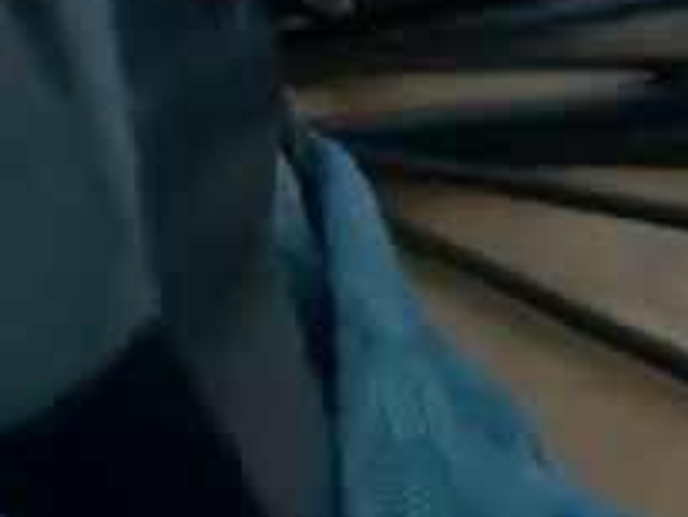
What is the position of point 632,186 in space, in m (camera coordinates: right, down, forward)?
(0.110, -0.027, 0.449)

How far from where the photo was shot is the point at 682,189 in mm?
440

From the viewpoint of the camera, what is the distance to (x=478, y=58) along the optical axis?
21.53 inches

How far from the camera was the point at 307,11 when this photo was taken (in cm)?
61.7

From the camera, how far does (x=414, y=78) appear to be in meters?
0.564

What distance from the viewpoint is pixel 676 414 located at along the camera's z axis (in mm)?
334

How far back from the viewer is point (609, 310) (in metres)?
0.383

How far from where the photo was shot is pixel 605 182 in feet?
1.495

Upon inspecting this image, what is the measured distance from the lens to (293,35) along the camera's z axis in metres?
0.611

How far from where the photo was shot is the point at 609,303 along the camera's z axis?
0.385m
